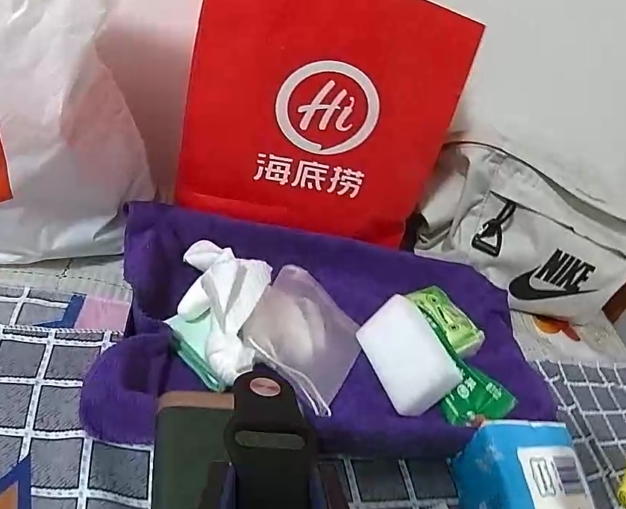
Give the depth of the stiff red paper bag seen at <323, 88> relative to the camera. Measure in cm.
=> Approximately 36.2 cm
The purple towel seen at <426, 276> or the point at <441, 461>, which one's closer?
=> The point at <441, 461>
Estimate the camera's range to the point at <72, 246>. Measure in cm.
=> Approximately 33.8 cm
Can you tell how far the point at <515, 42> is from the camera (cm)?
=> Approximately 47.5 cm
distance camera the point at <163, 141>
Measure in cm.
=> Approximately 45.9 cm
